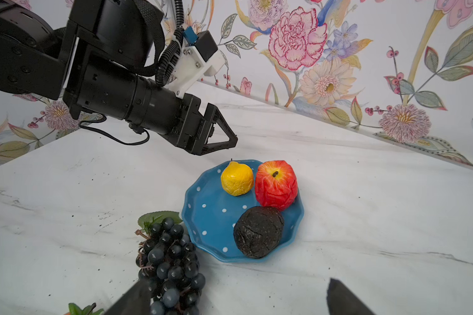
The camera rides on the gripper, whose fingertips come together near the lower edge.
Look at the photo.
what's the forward distance to the apple at (275, 178) from the fingertips along the tool axis
~0.21m

what's the forward distance to the blue polka-dot fruit bowl at (214, 210) from the fingertips along the tool axis
~0.24m

what's the forward distance to the small yellow fruit at (237, 175) from the fingertips along the tool axis
~0.26m

How far to the left or right of where the gripper is pointing is the blue polka-dot fruit bowl at (214, 210)?
left by 0.04m

The apple at (275, 178) — left of the gripper or not?
no

